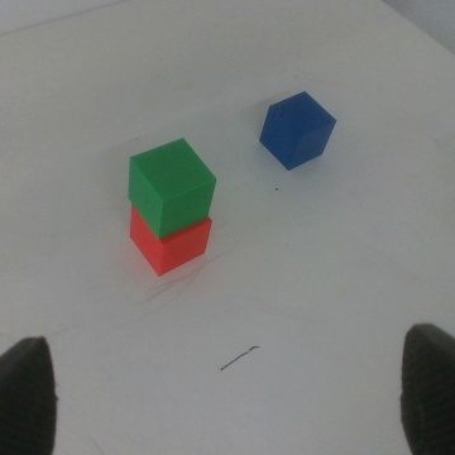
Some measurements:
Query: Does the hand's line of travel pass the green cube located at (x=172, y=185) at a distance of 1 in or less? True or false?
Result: false
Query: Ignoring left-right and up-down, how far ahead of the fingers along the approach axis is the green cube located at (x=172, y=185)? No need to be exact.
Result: 32 cm
